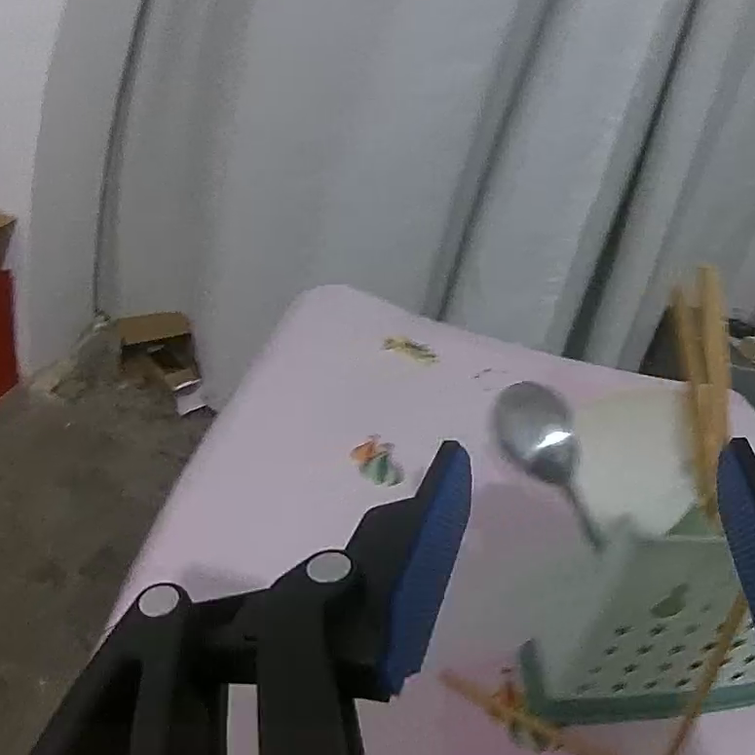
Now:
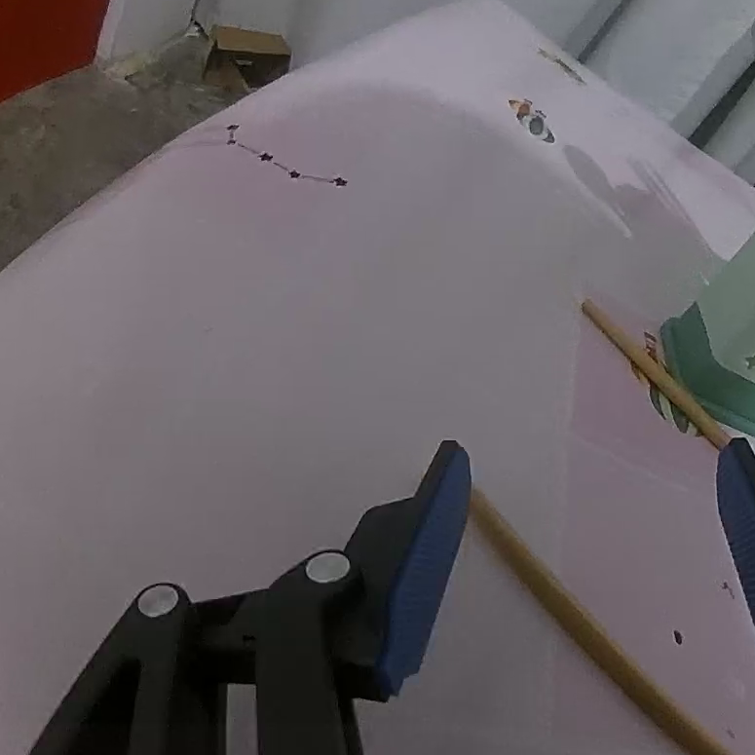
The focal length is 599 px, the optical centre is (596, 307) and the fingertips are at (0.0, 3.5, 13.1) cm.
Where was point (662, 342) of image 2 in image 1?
[520, 667]
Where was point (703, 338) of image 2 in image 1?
[543, 671]
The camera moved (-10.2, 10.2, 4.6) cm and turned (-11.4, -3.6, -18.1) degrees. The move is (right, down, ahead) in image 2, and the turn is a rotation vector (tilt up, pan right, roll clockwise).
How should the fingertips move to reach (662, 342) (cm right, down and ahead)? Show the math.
Match in image 1: (520, 667)
Lens distortion: too large to triangulate
Estimated depth ≈ 26.7 cm
Right of the camera = (x − centre x) × depth ÷ focal length = (662 − 596) × 26.7 ÷ 599 = 2.9 cm
Down from the camera = (y − centre y) × depth ÷ focal length = (342 − 307) × 26.7 ÷ 599 = 1.6 cm
Offset = (right, down, depth) − fingertips = (2.9, 1.6, 26.7) − (0.0, 3.5, 13.1) = (2.9, -1.9, 13.6) cm
Between the fingers? no
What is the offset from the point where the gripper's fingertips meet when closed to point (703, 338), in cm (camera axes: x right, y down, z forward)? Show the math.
Match in image 1: (543, 671)
Lens distortion: too large to triangulate
Estimated depth ≈ 24.7 cm
Right of the camera = (x − centre x) × depth ÷ focal length = (703 − 596) × 24.7 ÷ 599 = 4.4 cm
Down from the camera = (y − centre y) × depth ÷ focal length = (338 − 307) × 24.7 ÷ 599 = 1.3 cm
Offset = (right, down, depth) − fingertips = (4.4, 1.3, 24.7) − (0.0, 3.5, 13.1) = (4.4, -2.2, 11.6) cm
Between the fingers? no
